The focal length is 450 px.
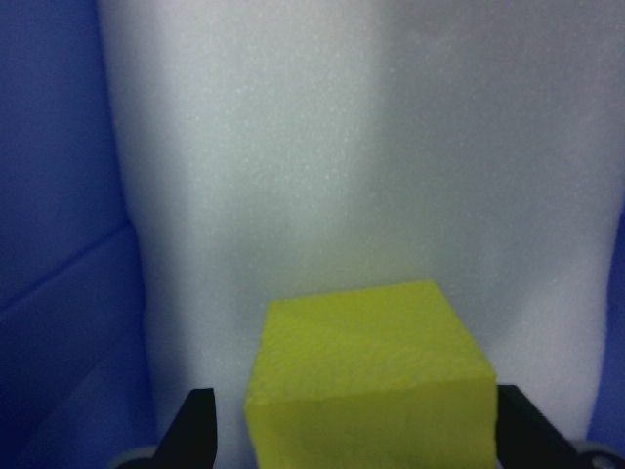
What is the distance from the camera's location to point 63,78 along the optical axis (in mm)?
120

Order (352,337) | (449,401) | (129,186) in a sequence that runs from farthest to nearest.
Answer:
(129,186)
(352,337)
(449,401)

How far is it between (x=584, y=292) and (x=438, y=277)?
0.053m

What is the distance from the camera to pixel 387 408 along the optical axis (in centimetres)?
11.0

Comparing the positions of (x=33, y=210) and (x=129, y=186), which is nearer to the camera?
(x=33, y=210)

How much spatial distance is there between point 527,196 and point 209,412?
0.121 metres

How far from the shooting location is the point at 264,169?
0.150 metres

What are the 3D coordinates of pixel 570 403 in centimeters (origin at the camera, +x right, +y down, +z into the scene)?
(9.9, 6.5, 17.5)

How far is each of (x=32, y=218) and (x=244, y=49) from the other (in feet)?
0.246

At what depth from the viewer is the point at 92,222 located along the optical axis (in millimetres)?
136

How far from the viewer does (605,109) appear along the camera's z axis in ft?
0.471

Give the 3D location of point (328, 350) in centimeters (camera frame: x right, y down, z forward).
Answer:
(0.3, 3.2, 12.6)

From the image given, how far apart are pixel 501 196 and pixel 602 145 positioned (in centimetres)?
3.5

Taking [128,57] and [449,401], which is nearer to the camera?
[449,401]

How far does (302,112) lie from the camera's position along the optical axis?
5.67 inches

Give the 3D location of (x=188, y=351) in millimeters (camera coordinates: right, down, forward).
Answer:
(-48, 44, 171)

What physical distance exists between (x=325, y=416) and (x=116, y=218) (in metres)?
0.093

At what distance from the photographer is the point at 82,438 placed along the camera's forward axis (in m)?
0.127

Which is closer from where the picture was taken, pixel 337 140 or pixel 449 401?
pixel 449 401

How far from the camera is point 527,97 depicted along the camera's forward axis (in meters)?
0.142

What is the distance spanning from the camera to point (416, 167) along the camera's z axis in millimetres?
150

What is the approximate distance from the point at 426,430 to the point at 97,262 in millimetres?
104

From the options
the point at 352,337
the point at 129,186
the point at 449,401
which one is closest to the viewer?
the point at 449,401
